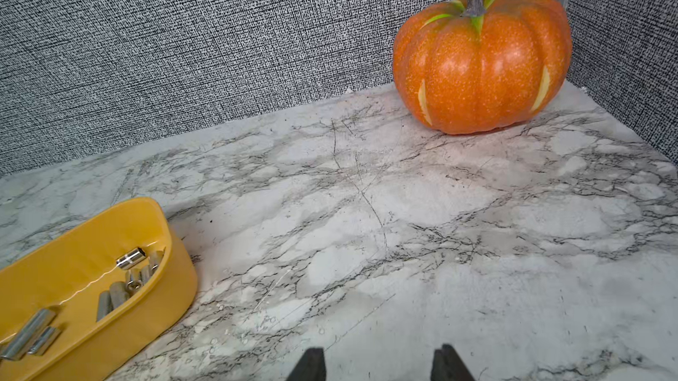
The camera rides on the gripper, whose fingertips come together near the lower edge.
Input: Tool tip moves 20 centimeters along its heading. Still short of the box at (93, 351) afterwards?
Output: no
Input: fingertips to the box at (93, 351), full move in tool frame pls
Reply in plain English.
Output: The fingertips will meet the box at (93, 351) after a gripper-frame move of 9.6 inches left, 4.9 inches down and 3.8 inches forward.
